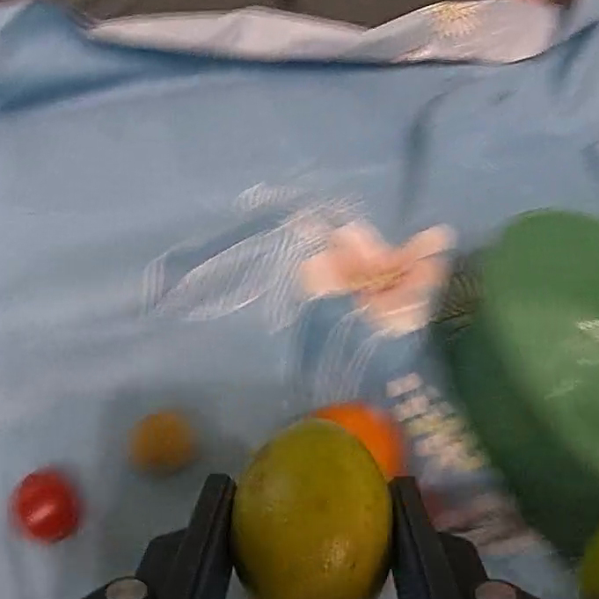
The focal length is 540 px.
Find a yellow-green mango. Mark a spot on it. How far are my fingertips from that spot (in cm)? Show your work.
Where the fingertips would meet: at (317, 496), depth ≈ 13.1 cm
Yellow-green mango: at (311, 525), depth ≈ 9.9 cm
Forward = object depth - fingertip depth = 9.9 - 13.1 = -3.2 cm
Right of the fingertips ≈ -0.1 cm
Down from the fingertips ≈ -0.3 cm
Total distance = √(forward² + right² + down²) = √((-3.2)² + (-0.1)² + (-0.3)²) = 3.2 cm
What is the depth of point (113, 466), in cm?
22.1
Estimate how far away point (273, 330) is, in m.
0.277
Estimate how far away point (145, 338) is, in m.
0.252
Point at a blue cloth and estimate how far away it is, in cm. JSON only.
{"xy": [9, 273], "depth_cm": 25.3}
